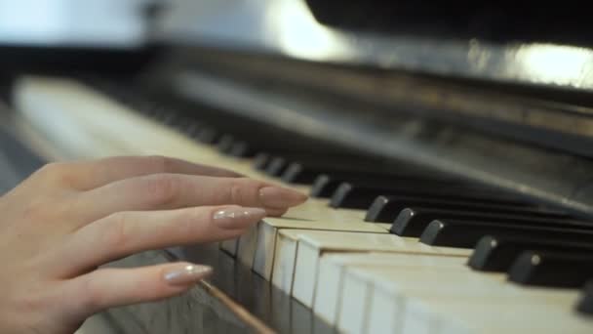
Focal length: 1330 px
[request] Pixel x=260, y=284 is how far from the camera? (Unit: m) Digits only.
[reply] 0.409
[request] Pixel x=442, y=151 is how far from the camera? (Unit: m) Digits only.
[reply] 0.596
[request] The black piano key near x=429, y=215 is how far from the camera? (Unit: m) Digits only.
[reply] 0.437
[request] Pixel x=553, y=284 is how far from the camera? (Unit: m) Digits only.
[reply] 0.373
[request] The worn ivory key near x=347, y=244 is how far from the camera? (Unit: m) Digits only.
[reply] 0.401
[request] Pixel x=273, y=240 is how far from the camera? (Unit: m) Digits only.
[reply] 0.412
